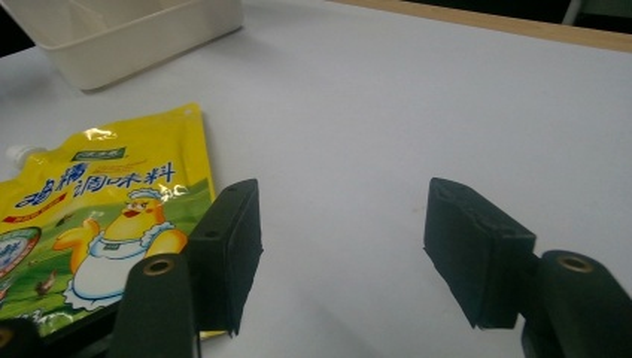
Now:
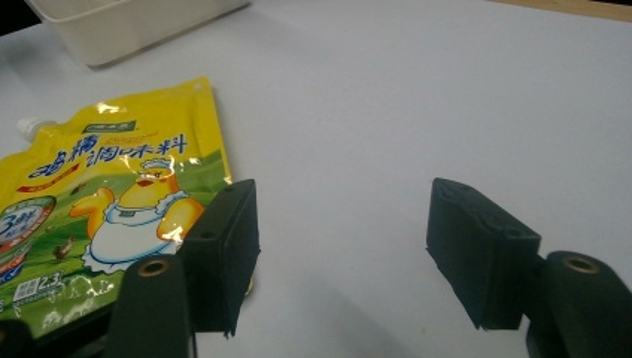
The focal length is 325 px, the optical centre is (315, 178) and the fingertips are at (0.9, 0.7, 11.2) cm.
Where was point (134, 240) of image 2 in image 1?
[118, 275]
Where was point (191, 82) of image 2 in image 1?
[181, 108]
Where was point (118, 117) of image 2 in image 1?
[108, 143]
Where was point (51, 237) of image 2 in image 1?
[33, 272]
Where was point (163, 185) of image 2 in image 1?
[149, 216]
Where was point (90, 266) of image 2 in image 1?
[71, 303]
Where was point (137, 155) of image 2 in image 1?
[125, 185]
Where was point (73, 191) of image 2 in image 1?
[59, 223]
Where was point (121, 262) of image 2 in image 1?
[103, 298]
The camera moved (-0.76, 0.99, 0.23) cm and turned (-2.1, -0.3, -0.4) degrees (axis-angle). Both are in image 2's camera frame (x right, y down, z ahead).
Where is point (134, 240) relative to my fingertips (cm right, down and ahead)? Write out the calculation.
Same point in image 1: (118, 275)
Lens distortion: small
With the camera's turn undone = (118, 275) rotated by (2.1, 0.3, 0.4) degrees = (122, 261)
Parallax in y = 261 - 240 = 21 px
Pixels from centre = 261 - 178 = 83 px
Depth = (focal length * move down - pixels from centre * move ahead) / parallax = (325 * 0.99 - 83 * 0.23) / 21 = (321.75 - 19.09) / 21 = 302.66 / 21 = 14.4 cm
Right of the camera = (x - centre x) * depth / focal length = (134 - 315) * 14.4 / 325 = -8.0 cm
Down from the camera = (y - centre y) * depth / focal length = (240 - 178) * 14.4 / 325 = 2.7 cm
Offset = (right, down, depth) - fingertips = (-8.0, 2.7, 14.4) - (0.9, 0.7, 11.2) = (-8.9, 2.0, 3.2) cm
If I closed now, would that point be between the fingertips? no
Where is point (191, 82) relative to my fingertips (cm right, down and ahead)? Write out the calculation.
Same point in image 1: (181, 108)
Lens distortion: small
With the camera's turn undone = (181, 108) rotated by (2.1, 0.3, 0.4) degrees = (182, 95)
Parallax in y = 95 - 82 = 13 px
Pixels from centre = 95 - 178 = -83 px
Depth = (focal length * move down - pixels from centre * move ahead) / parallax = (325 * 0.99 - (-83) * 0.23) / 13 = (321.75 - (-19.09)) / 13 = 340.84 / 13 = 26.2 cm
Right of the camera = (x - centre x) * depth / focal length = (191 - 315) * 26.2 / 325 = -10.0 cm
Down from the camera = (y - centre y) * depth / focal length = (82 - 178) * 26.2 / 325 = -7.7 cm
Offset = (right, down, depth) - fingertips = (-10.0, -7.7, 26.2) - (0.9, 0.7, 11.2) = (-10.9, -8.4, 15.0) cm
If I closed now, would that point be between the fingertips? no
